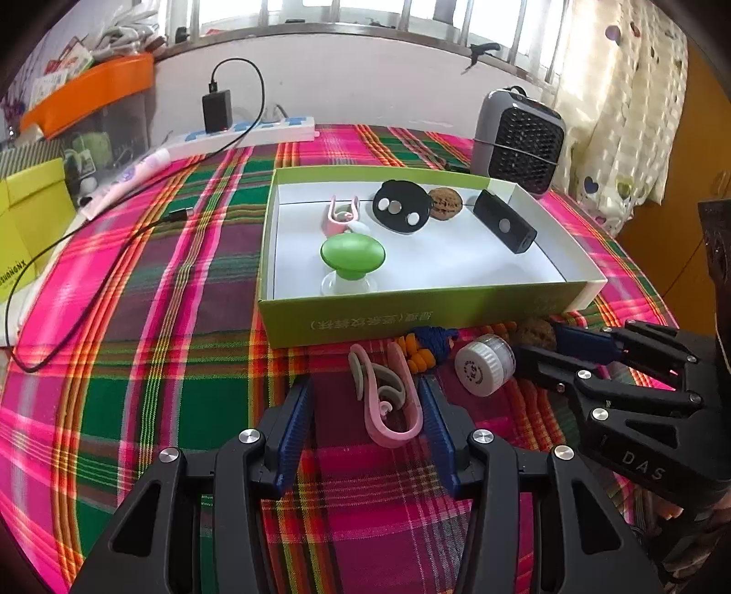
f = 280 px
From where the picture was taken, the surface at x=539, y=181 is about 27 cm away.
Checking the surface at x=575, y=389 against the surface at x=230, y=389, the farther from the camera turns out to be the surface at x=230, y=389.
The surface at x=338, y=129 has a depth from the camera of 41 cm.
